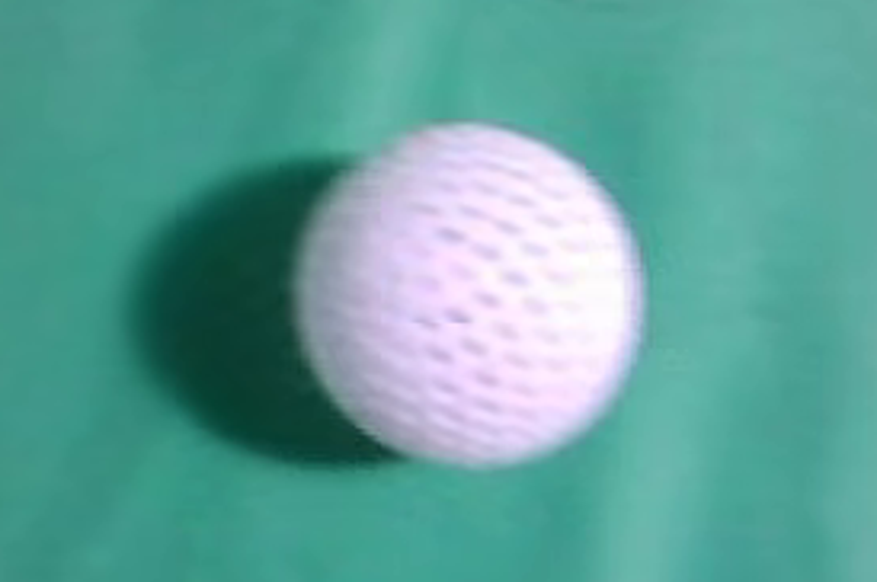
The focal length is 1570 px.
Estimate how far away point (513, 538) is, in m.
0.212
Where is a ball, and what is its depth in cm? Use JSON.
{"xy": [468, 270], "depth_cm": 18.0}
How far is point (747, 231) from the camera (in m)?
0.214
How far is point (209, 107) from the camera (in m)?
0.214
